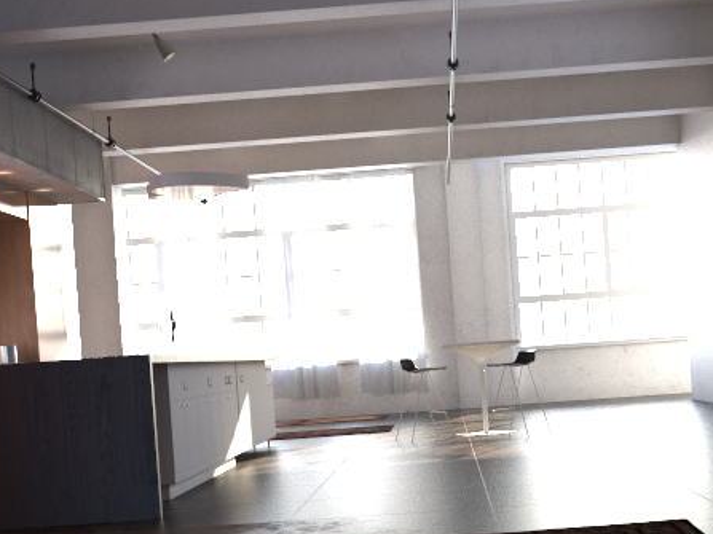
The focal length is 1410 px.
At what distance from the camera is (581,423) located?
597 inches

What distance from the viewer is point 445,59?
13514mm

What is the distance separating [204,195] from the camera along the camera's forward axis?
14.7m

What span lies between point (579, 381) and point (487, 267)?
230 cm

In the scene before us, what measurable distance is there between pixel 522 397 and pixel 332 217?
4080mm

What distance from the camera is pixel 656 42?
13404mm

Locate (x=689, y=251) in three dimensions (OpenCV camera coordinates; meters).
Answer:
(4.45, -0.21, 18.81)

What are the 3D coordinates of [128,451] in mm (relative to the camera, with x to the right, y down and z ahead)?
(-1324, 1077, 8199)

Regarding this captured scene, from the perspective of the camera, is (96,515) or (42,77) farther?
(42,77)

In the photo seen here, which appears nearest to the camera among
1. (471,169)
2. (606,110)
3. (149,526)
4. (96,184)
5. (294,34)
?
(149,526)

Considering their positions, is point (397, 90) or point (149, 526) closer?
point (149, 526)

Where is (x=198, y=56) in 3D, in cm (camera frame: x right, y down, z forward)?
(-150, -199, 1367)

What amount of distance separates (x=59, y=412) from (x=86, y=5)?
3.77 metres

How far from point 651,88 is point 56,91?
674 cm

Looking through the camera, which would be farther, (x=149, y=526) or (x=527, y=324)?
(x=527, y=324)

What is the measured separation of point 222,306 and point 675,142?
7.47 meters

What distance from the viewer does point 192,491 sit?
989 cm

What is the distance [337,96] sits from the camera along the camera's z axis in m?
16.5

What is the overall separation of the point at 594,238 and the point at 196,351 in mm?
6419

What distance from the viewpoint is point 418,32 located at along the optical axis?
13.6m

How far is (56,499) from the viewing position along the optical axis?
8207mm

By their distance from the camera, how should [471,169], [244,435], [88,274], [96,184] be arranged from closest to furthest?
[244,435] → [96,184] → [88,274] → [471,169]

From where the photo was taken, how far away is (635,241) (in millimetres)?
22008
